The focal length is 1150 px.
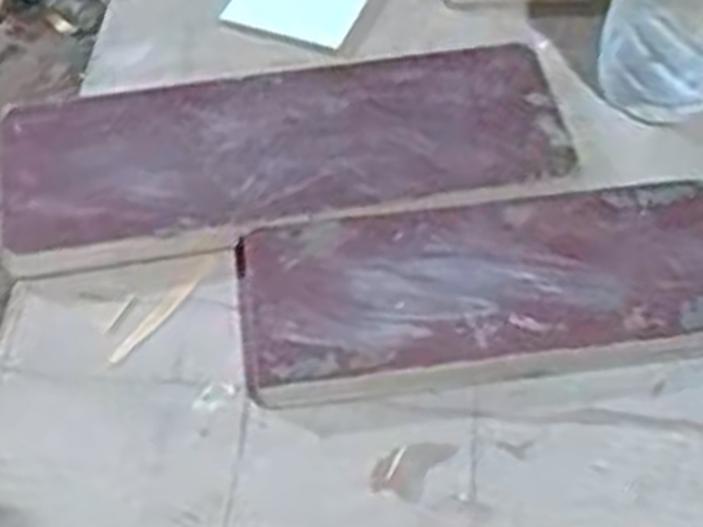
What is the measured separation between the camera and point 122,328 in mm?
524

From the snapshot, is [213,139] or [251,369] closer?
[251,369]

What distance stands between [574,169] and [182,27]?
0.234 m

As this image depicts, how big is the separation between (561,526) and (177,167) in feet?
0.797

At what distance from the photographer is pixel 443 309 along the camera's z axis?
497 mm

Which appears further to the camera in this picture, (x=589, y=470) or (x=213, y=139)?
(x=213, y=139)

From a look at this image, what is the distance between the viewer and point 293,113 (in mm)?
571

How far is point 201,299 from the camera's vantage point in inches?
20.84

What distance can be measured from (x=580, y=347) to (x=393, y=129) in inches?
5.83

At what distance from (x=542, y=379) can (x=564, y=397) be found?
0.012 m

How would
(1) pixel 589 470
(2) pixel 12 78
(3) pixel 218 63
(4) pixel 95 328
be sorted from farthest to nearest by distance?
(2) pixel 12 78, (3) pixel 218 63, (4) pixel 95 328, (1) pixel 589 470

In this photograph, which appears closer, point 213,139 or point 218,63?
point 213,139

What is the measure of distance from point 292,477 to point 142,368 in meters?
0.088

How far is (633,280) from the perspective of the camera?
19.96 inches

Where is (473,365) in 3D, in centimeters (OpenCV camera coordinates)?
(5.2, 4.3, 48.7)

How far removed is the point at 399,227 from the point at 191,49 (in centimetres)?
18.3

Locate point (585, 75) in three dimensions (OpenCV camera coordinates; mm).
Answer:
(124, -100, 606)

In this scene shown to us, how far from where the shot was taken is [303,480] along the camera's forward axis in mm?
470

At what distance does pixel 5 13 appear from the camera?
5.617 ft

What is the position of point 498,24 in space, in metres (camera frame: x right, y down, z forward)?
(0.082, -0.134, 0.640)

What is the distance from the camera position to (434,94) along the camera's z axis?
0.585 metres

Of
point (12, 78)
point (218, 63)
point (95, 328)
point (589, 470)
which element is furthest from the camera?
point (12, 78)

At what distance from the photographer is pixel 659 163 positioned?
569mm
